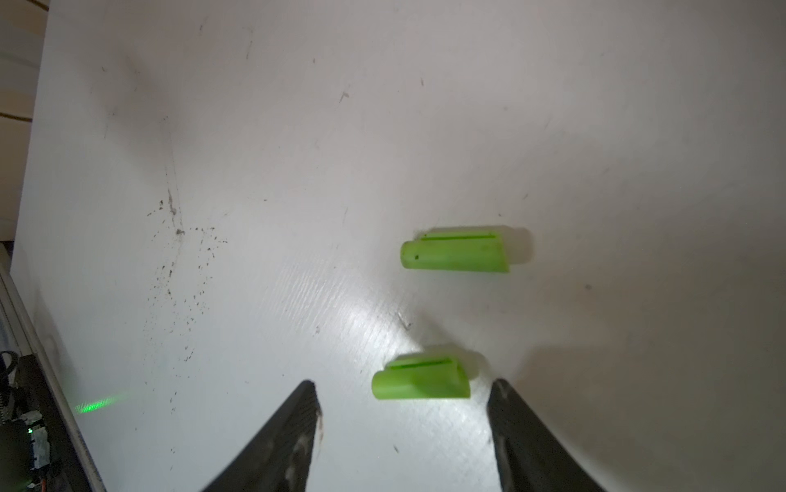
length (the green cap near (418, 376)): 0.039 m
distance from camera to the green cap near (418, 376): 0.107 m
